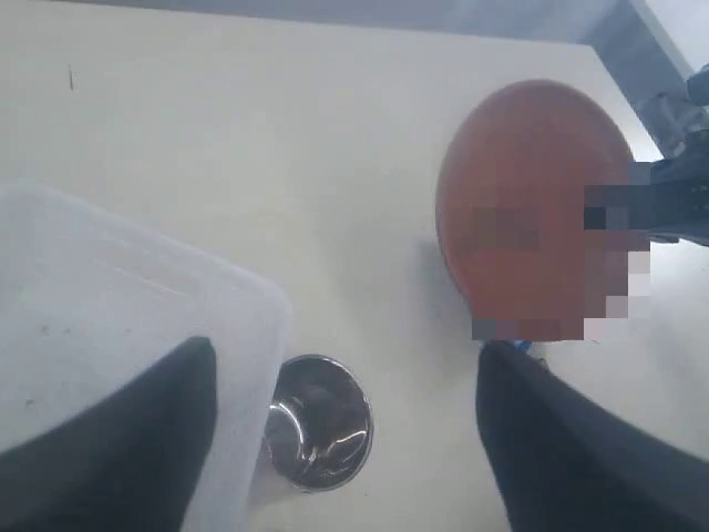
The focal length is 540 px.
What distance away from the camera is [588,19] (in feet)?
4.131

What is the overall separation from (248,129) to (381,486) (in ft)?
0.960

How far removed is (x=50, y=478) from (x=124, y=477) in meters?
0.013

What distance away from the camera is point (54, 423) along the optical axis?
0.956ft

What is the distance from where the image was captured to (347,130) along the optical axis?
1.698 ft

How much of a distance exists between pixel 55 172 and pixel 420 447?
0.313 meters

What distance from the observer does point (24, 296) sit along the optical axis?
312mm

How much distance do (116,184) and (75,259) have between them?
0.064 metres

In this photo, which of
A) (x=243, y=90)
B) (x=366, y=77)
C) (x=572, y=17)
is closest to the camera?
(x=243, y=90)

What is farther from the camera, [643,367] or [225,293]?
[643,367]

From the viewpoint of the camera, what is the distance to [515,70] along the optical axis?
74.6cm

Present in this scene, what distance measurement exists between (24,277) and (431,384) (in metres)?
0.289

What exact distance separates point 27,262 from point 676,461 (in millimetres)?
340

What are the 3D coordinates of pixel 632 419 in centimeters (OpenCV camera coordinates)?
(27.0, 17.2, 53.3)

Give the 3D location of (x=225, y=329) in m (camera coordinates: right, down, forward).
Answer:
(-0.078, 0.054, 0.335)

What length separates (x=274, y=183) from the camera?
0.443 m

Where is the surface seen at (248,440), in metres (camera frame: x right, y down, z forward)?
(-0.049, 0.094, 0.260)

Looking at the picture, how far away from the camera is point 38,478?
62mm

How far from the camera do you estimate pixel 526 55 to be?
0.785 meters

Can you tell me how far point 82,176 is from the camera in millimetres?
364

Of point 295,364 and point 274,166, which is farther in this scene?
point 274,166

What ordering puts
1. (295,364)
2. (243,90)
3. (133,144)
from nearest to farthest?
(295,364), (133,144), (243,90)

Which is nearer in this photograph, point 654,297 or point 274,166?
point 274,166
